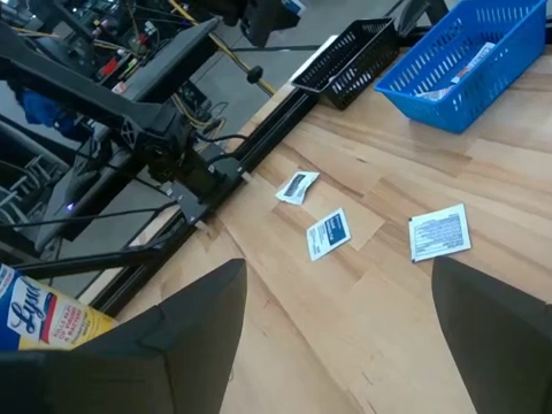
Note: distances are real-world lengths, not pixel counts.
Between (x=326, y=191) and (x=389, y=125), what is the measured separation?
0.114m

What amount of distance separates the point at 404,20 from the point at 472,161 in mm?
295

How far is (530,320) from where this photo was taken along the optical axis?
0.209 feet

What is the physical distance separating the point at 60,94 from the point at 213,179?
23.5cm

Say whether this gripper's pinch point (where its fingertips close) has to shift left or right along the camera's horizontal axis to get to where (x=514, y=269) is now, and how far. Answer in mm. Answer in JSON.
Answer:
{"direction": "right", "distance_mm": 151}

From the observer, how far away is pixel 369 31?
1.921 ft

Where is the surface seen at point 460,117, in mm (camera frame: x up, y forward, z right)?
(88, 352, 182)

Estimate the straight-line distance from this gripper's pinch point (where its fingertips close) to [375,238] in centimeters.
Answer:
26.0

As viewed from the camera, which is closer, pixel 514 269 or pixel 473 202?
pixel 514 269

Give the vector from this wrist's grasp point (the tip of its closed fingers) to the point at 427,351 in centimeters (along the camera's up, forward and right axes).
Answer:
(-8.4, 14.9, 8.9)

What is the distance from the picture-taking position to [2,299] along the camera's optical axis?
1.506 feet

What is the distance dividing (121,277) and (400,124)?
1.649 ft

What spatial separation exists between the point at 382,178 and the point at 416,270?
13.1 centimetres

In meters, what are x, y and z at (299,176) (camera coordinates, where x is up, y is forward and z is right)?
(0.042, 0.514, 0.034)

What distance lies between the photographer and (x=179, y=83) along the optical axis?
1043 millimetres

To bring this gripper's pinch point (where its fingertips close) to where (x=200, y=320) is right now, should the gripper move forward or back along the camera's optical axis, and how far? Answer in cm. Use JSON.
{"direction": "back", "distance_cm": 3.7}

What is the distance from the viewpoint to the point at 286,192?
1.676 feet

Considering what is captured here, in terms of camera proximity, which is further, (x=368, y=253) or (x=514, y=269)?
(x=368, y=253)

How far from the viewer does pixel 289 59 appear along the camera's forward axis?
11.848ft

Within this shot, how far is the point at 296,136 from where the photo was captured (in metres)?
0.604

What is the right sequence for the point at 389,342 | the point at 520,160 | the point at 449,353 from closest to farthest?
the point at 449,353, the point at 389,342, the point at 520,160

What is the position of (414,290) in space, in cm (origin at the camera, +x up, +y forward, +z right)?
(-6.8, 29.3, 11.3)

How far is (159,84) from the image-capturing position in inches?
40.02

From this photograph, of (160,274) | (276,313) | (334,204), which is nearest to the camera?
(276,313)

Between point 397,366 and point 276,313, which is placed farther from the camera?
point 276,313

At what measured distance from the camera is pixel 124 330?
0.212 feet

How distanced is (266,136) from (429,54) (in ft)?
0.954
